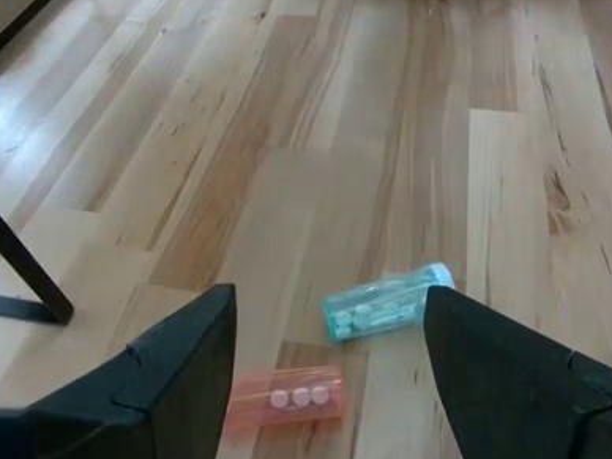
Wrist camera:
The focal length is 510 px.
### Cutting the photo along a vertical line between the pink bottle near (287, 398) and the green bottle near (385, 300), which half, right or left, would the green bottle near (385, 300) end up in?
right

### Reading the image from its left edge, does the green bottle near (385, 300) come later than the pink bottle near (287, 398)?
yes

